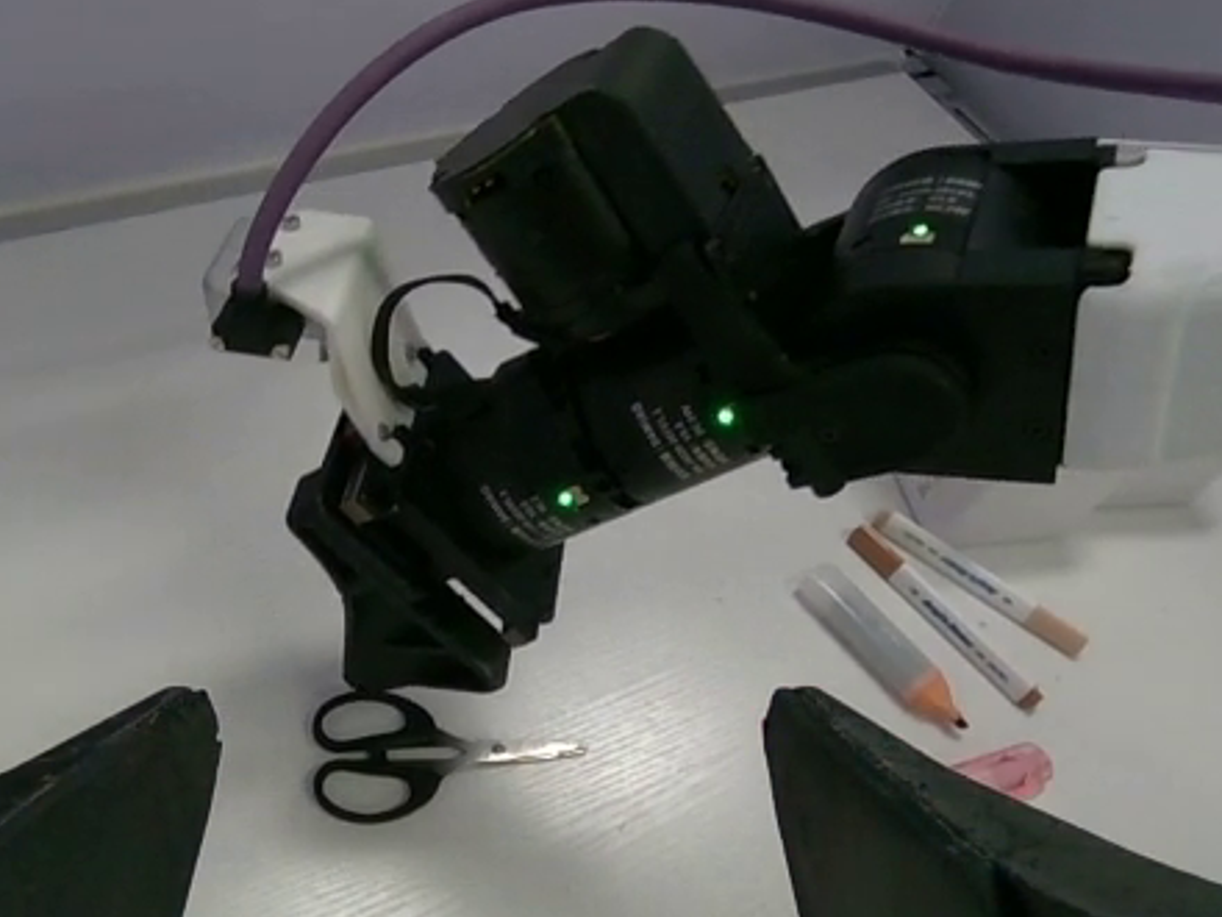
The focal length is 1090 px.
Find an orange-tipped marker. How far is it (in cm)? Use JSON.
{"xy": [829, 593], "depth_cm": 53.9}
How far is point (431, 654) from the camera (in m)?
0.39
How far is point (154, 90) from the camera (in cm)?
59.9
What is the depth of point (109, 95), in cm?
59.0
